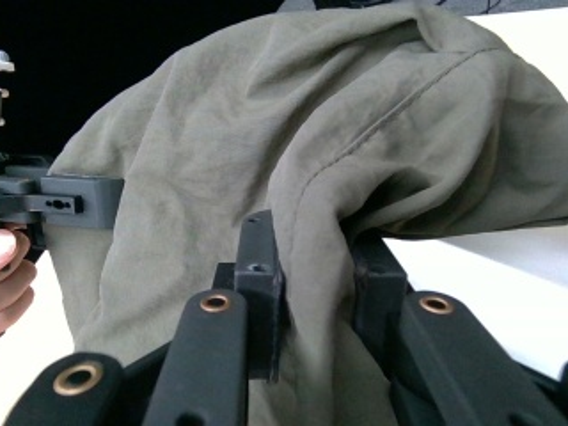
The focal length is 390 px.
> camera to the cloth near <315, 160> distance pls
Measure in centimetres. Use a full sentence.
In camera coordinates, the cloth near <315, 160> has a depth of 8.6 centimetres.
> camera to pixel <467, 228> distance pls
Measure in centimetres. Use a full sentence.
In camera coordinates, pixel <467, 228> has a depth of 9.9 centimetres.
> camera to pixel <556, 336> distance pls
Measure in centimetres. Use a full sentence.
In camera coordinates, pixel <556, 336> has a depth of 18.9 centimetres.
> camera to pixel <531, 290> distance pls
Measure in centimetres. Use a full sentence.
In camera coordinates, pixel <531, 290> has a depth of 20.4 centimetres.
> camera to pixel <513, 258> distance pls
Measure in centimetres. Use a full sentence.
In camera coordinates, pixel <513, 258> has a depth of 21.5 centimetres.
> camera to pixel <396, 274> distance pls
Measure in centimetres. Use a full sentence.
In camera coordinates, pixel <396, 274> has a depth of 7.3 centimetres.
